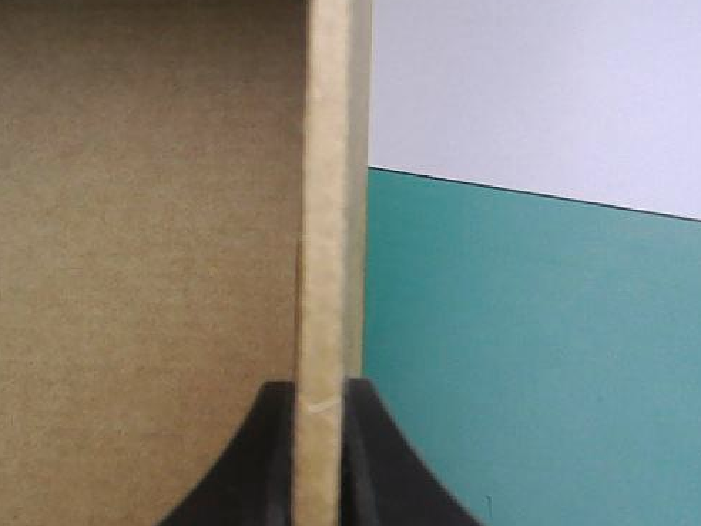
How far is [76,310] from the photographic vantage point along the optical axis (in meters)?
0.171

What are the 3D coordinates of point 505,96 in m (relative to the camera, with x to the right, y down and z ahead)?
(0.117, -0.126, 0.540)

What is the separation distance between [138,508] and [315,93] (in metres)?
0.127

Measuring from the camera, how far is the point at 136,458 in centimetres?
16.9

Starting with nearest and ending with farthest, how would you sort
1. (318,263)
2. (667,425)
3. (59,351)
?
(318,263), (59,351), (667,425)

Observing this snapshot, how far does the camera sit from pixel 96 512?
0.168m

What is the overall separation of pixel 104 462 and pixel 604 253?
36.8 cm

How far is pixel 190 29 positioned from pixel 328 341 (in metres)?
0.120

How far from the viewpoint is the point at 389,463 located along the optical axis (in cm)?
9.1

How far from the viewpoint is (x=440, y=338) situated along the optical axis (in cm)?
44.9

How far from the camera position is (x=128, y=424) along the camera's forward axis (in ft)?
0.556

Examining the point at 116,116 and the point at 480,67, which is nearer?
the point at 116,116

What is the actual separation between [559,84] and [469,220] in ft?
0.451

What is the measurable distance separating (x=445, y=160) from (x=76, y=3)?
0.371 m

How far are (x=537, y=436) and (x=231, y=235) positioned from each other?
291mm

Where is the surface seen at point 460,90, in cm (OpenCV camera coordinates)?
(8.6, -13.4, 55.1)

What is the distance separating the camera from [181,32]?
0.174m

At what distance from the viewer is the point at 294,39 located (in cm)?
17.4

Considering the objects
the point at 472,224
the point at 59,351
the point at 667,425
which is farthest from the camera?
the point at 472,224

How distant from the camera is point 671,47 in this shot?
536mm

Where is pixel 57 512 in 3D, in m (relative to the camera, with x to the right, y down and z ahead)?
(-0.070, 0.060, 0.168)

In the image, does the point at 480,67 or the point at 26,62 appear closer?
the point at 26,62

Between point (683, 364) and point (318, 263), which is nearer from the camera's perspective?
point (318, 263)
